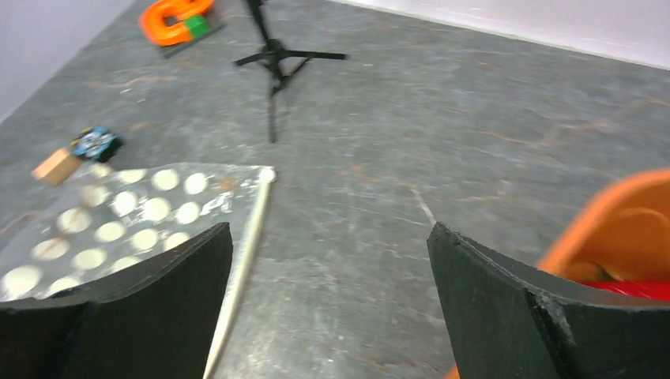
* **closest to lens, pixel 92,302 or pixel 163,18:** Pixel 92,302.
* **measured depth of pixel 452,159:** 16.8 inches.
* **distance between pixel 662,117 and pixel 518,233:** 9.4 inches.
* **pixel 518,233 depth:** 14.7 inches.
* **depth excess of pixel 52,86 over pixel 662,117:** 8.6 inches.
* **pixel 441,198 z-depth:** 16.0 inches.
